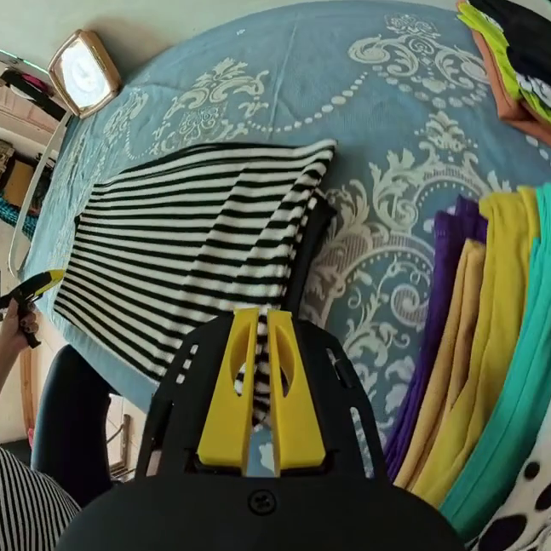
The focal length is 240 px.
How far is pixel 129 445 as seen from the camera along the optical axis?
104.1cm

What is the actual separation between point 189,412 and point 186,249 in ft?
0.939

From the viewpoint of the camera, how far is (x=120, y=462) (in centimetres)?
100.2

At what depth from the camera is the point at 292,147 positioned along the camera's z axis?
0.974ft

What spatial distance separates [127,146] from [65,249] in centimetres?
35.1

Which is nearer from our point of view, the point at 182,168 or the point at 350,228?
the point at 350,228

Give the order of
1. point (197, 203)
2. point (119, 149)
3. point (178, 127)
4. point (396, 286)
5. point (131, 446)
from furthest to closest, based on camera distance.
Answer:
point (131, 446) > point (119, 149) > point (178, 127) > point (197, 203) > point (396, 286)

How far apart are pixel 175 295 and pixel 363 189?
0.268 m

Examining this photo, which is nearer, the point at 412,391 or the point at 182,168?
the point at 412,391

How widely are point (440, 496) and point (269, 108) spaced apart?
50.5 centimetres

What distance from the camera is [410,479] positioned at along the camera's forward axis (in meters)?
0.139

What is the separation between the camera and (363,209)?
0.247 meters

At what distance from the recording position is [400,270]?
0.218 m

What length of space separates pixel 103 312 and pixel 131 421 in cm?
114.9

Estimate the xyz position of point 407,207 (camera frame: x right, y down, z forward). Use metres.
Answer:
(0.137, -0.075, 0.228)

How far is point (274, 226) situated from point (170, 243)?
175 mm

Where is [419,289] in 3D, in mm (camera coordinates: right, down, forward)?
(139, 9, 207)

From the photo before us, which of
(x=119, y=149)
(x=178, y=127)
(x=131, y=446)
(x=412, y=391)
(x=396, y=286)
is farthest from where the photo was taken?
(x=131, y=446)

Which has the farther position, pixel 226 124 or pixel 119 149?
pixel 119 149

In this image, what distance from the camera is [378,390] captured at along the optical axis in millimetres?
197

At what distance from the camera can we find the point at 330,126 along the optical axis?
0.288 metres

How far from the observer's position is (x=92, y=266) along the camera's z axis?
1.388 feet

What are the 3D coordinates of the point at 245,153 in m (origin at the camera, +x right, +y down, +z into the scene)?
(-0.040, -0.172, 0.315)
